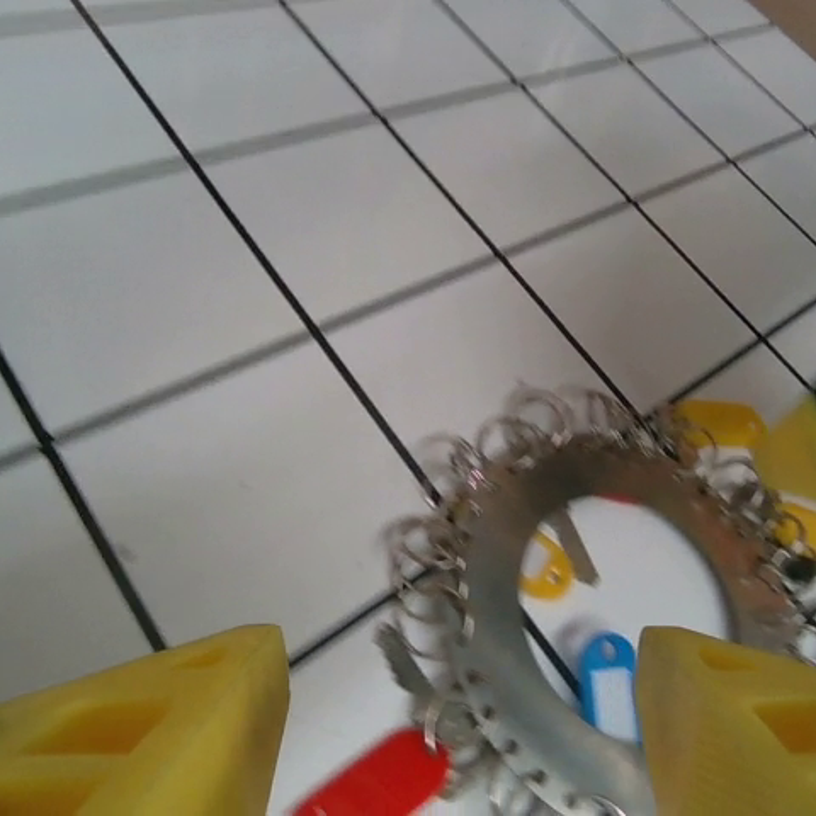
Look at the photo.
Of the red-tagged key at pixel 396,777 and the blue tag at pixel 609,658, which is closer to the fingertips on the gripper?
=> The red-tagged key
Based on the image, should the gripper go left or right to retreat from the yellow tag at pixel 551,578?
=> Left
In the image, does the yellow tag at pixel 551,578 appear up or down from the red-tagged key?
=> Up
